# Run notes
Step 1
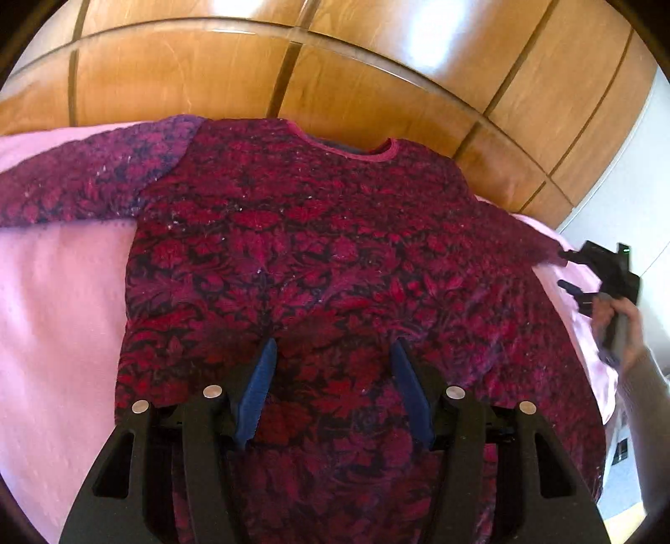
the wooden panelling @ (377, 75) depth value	308 mm
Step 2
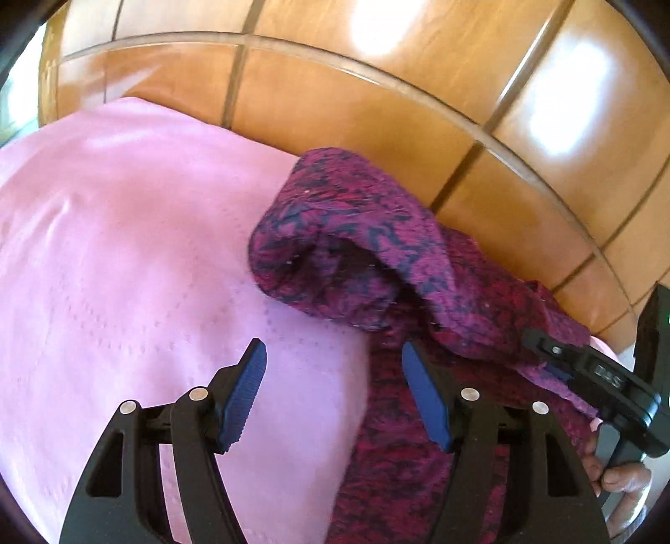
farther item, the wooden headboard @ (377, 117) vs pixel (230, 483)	the wooden headboard @ (377, 117)
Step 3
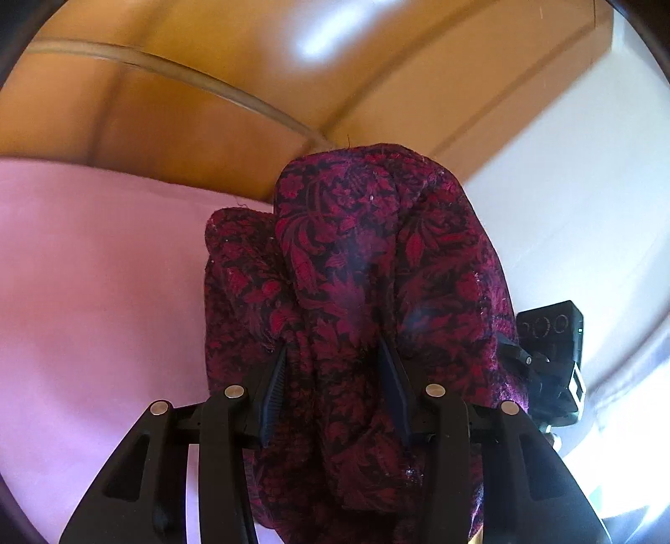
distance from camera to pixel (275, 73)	294 mm
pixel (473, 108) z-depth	542 mm
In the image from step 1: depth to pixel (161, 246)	125 mm
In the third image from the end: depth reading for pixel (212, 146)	199 mm
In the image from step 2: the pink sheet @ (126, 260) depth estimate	140 mm
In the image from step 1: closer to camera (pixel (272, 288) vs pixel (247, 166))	pixel (272, 288)
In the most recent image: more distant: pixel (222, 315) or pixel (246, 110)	pixel (246, 110)
